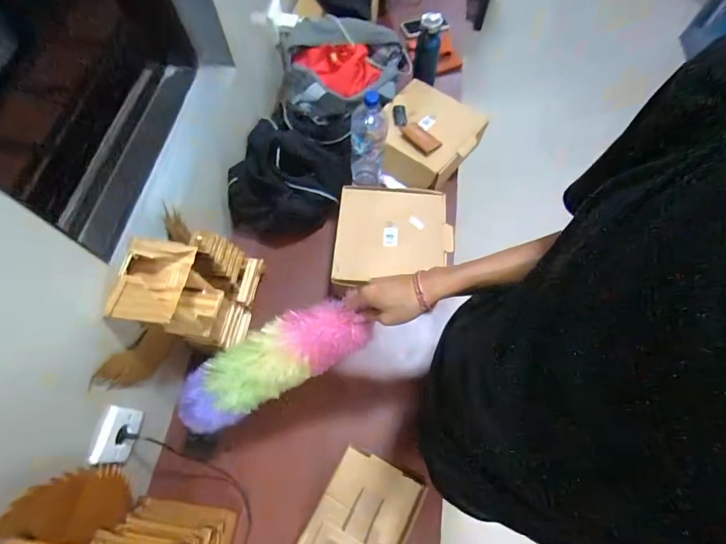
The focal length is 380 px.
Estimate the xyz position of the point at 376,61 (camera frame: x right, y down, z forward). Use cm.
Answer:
(4.0, -63.0, 112.8)

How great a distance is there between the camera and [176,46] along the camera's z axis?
33.96 inches

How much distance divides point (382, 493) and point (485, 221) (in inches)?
65.93

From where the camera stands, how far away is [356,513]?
0.74m

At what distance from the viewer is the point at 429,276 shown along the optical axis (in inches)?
21.19

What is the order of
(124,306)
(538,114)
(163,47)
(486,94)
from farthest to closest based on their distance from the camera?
(538,114) > (486,94) > (163,47) > (124,306)

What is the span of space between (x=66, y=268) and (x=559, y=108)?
2001 mm

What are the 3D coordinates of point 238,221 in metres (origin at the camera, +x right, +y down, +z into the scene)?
(-0.320, -0.131, 0.970)

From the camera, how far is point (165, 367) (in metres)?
0.74

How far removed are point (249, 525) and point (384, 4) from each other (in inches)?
66.24

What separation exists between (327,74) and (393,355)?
79.2cm

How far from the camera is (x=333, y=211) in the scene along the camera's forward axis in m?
1.01

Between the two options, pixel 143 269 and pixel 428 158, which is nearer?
pixel 143 269

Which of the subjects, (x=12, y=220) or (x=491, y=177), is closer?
(x=12, y=220)

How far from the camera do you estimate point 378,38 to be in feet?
3.70

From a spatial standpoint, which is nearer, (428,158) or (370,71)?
(428,158)

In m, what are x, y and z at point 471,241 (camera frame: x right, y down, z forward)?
(0.622, -0.177, 2.163)

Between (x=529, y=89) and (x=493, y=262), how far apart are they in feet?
4.89

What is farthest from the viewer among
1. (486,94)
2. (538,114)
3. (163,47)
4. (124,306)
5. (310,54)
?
(538,114)

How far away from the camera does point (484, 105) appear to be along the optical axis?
1623 millimetres

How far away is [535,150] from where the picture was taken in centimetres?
191.7

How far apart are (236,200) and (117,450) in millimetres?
571

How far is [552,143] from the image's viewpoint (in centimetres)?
191.8
